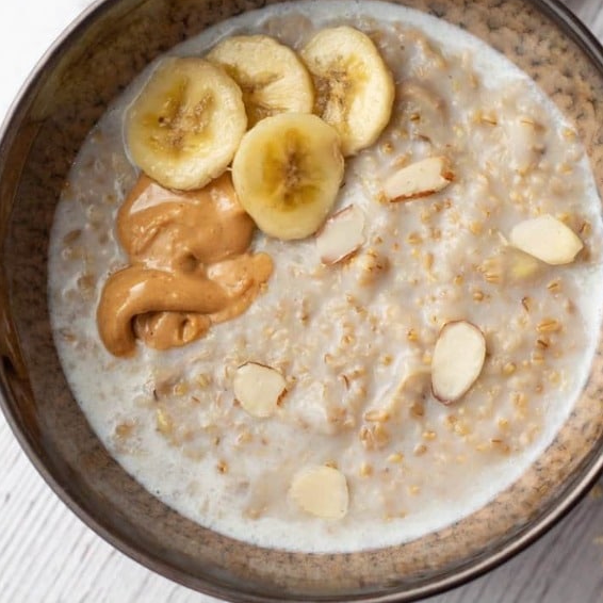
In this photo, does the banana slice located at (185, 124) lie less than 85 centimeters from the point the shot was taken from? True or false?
True

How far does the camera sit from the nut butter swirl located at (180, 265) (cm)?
38.4 centimeters

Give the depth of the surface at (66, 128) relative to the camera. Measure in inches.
15.3 inches

